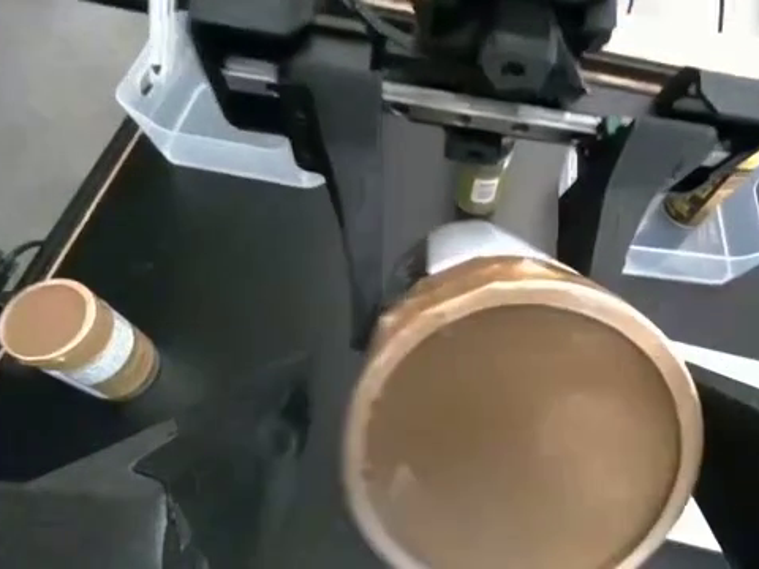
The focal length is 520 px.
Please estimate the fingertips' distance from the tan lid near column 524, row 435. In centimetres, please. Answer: 2.6
